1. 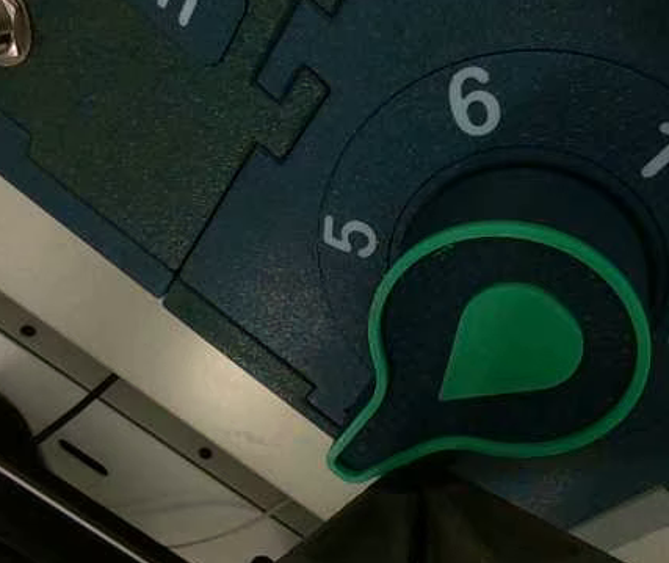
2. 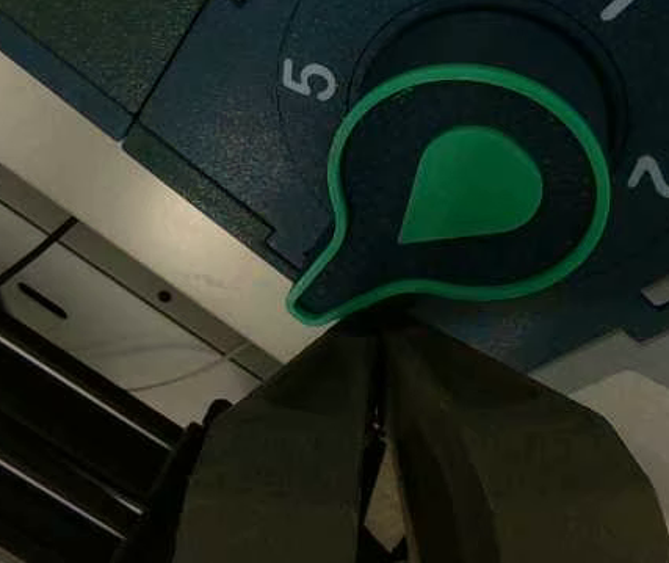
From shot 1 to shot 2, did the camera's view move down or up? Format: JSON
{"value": "down"}
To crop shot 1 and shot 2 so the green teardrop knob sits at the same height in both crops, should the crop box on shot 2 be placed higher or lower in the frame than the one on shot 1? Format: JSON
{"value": "higher"}
